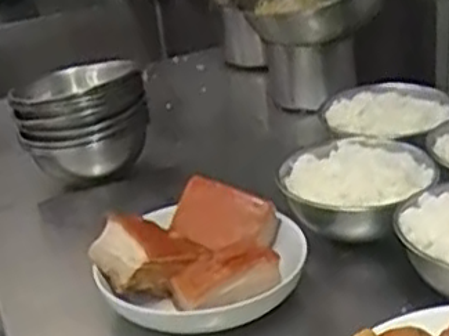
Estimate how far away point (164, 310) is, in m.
0.76
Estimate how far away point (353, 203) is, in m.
0.85
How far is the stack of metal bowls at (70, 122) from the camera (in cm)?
108.2
